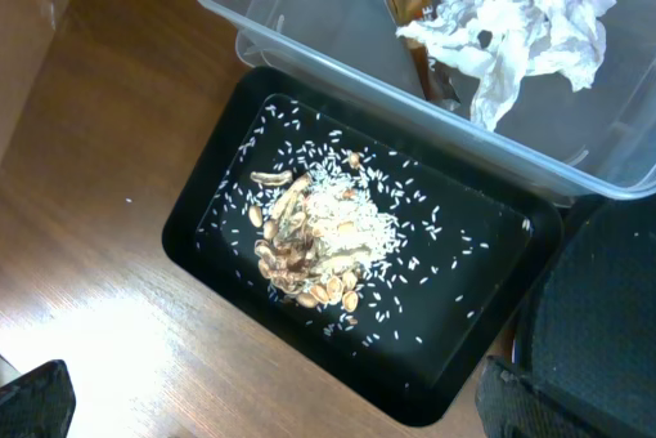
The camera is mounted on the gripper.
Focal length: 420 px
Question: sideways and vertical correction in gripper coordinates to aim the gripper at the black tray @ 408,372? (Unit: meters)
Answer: right: 0.11m, down: 0.18m

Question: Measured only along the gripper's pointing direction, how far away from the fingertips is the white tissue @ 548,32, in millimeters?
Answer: about 239mm

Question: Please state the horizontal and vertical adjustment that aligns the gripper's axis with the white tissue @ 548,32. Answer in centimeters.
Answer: right: 18cm, up: 7cm

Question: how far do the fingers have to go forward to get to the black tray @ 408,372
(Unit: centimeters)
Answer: about 18cm

